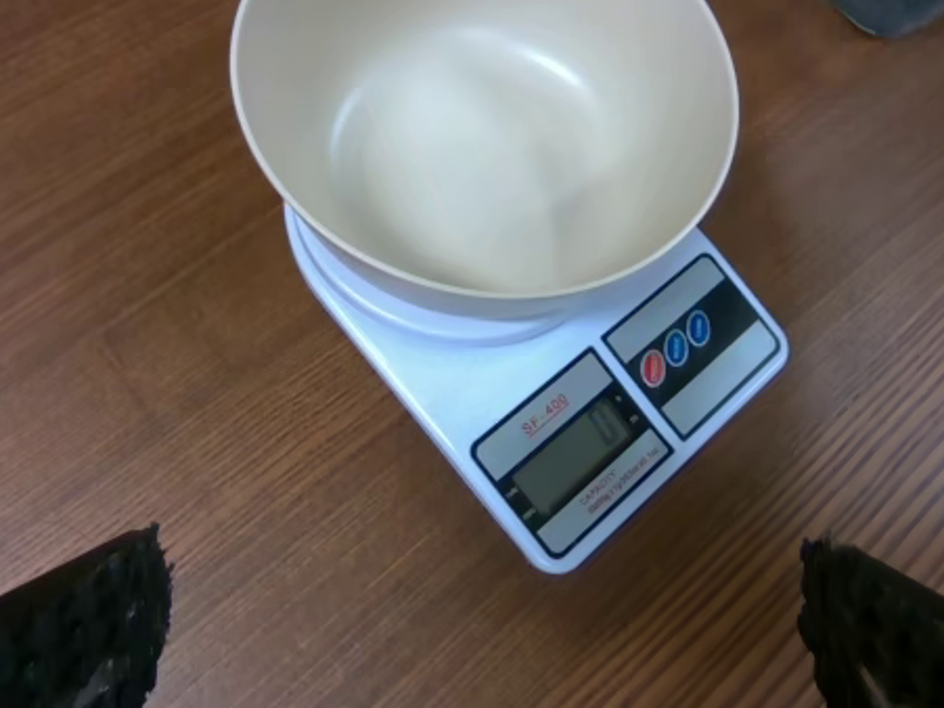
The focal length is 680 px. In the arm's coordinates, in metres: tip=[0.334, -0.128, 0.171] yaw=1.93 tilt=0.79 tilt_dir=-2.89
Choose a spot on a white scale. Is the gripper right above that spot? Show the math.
White scale: at (570, 403)
Spot straight below the gripper: (442, 568)
Offset right in the image: about 0.049 m
Offset up in the image: about 0.064 m
Image right, in the arm's axes = (cos(yaw), sin(yaw)) = (cos(1.93), sin(1.93)) = (-0.352, 0.936)
Image up, in the arm's axes = (-sin(yaw), cos(yaw)) = (-0.936, -0.352)
Move = offset right * image right + offset up * image up = 0.049 * (-0.352, 0.936) + 0.064 * (-0.936, -0.352) = (-0.077, 0.023) m
New position = tip + move = (0.334, -0.128) + (-0.077, 0.023) = (0.257, -0.105) m
Length of the move = sqrt((-0.077)^2 + 0.023^2) = 0.080 m
Lined up (within 0.02 m)? 0.080 >= 0.02, so no
